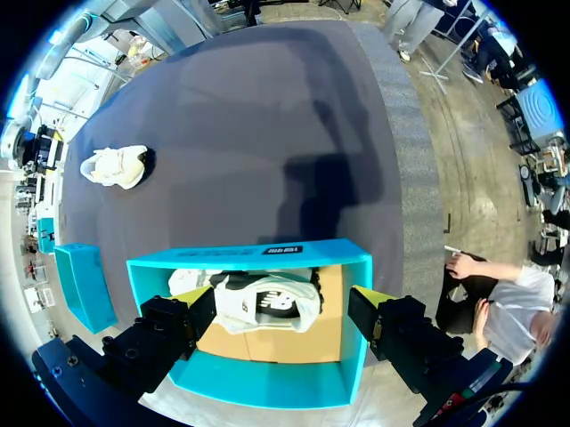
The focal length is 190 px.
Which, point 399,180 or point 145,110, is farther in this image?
point 145,110

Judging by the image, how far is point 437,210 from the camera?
0.30m

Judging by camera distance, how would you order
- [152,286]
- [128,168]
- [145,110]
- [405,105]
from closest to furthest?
[152,286], [405,105], [128,168], [145,110]

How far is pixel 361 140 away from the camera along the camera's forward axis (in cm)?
32.2

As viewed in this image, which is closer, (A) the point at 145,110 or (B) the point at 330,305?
(B) the point at 330,305

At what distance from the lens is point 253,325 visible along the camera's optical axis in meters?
0.25

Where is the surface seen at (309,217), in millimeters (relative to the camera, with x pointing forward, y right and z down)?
(335, 46, -1)

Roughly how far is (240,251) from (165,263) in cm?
12.2

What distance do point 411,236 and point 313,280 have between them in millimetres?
216

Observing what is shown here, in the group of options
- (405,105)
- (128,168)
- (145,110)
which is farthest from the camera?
(145,110)

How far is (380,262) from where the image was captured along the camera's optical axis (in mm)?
321

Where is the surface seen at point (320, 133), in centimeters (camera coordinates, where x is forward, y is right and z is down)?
(33.1, 7.0, -16.1)

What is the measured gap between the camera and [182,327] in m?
0.07

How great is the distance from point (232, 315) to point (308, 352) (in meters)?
0.21

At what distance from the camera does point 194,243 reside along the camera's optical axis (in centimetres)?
36.2

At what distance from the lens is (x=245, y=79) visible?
34.6cm

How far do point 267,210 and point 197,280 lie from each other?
6.98 inches

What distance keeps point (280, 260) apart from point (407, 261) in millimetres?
277

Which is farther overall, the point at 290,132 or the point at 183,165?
the point at 183,165

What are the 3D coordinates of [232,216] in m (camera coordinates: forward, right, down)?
(0.351, -0.097, -0.002)

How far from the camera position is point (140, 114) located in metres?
0.39

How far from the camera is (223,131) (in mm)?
352

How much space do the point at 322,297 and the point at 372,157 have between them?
0.924 feet
